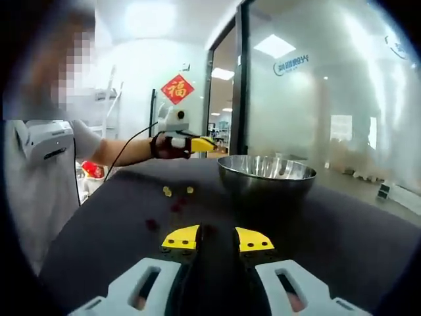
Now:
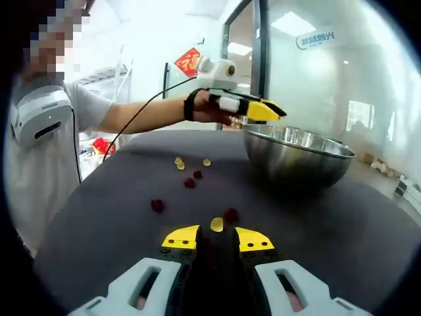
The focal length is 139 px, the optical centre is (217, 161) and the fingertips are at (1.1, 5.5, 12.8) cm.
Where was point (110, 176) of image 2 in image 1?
[107, 201]
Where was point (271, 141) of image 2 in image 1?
[238, 173]
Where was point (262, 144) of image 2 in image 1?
[233, 175]
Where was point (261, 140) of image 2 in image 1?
[231, 172]
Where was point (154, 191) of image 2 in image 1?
[146, 214]
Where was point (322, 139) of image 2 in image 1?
[290, 163]
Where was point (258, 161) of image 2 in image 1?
[231, 189]
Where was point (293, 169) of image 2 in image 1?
[260, 194]
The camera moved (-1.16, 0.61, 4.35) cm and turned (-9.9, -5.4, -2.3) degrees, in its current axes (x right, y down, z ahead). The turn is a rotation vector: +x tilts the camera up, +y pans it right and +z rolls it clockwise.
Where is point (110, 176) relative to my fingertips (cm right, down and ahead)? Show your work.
In image 1: (107, 201)
Lens distortion: too large to triangulate
Depth ≈ 19.9 cm
Right of the camera ≈ -19.7 cm
Down from the camera ≈ 2.6 cm
Offset = (right, down, depth) − fingertips = (-19.7, 2.6, 19.9) − (1.1, 5.5, 12.8) = (-20.8, -2.9, 7.1) cm
Is that point where the fingertips would close? no
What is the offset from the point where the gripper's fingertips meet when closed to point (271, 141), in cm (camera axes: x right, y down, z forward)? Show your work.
In image 1: (238, 173)
Lens distortion: too large to triangulate
Depth ≈ 14.5 cm
Right of the camera ≈ 6.0 cm
Down from the camera ≈ -2.3 cm
Offset = (right, down, depth) − fingertips = (6.0, -2.3, 14.5) − (1.1, 5.5, 12.8) = (4.9, -7.8, 1.7) cm
Is that point where the fingertips would close? no
